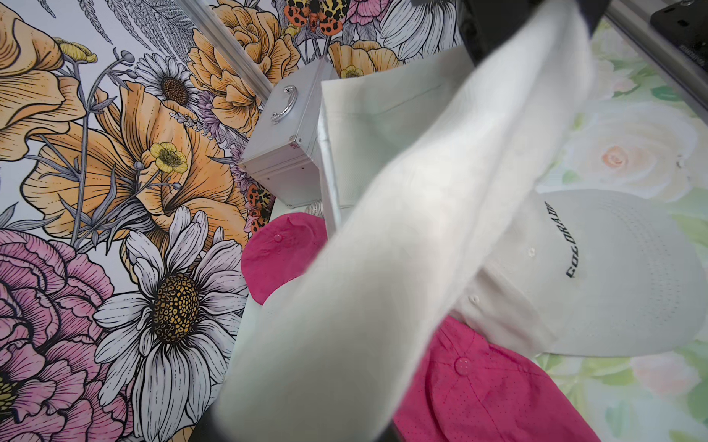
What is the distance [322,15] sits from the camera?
58.0 centimetres

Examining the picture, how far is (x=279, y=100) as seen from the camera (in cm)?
54.3

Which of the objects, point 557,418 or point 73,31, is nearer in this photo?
point 557,418

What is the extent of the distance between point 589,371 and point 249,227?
59.8cm

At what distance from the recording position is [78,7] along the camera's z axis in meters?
0.39

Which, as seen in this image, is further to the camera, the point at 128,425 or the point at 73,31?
the point at 73,31

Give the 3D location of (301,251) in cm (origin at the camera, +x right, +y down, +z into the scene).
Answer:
(-9.2, 5.0, 45.0)

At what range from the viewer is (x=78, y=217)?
0.35 meters

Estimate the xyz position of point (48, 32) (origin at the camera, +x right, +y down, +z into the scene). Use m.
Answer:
(-0.451, -0.261, 0.355)

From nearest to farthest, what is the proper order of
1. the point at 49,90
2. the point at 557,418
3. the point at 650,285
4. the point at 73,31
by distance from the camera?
the point at 557,418 → the point at 650,285 → the point at 49,90 → the point at 73,31

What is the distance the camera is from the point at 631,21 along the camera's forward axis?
1.319ft

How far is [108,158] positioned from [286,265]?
322 millimetres

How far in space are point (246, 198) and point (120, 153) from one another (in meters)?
0.25

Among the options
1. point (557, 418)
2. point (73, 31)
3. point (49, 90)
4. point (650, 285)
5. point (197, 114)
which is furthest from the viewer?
point (197, 114)

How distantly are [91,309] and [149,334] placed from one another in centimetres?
8.3

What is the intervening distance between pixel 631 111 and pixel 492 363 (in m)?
0.36

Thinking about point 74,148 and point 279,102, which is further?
point 279,102

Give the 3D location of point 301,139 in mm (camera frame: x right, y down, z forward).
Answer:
(-91, -133, 439)

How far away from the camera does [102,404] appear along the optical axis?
33.1 centimetres

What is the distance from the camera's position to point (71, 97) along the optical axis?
0.36 metres

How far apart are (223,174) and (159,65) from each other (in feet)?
0.74

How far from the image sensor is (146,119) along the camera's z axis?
449mm

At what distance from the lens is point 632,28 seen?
396 millimetres
